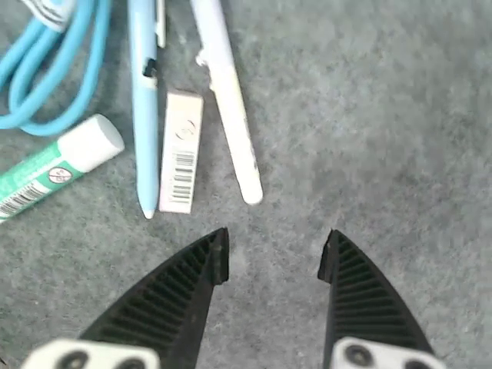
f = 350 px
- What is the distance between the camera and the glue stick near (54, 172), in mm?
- 160 millimetres
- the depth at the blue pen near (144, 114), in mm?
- 166 millimetres
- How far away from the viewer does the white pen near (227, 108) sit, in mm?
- 168 millimetres
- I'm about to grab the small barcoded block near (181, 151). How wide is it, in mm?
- 16 millimetres
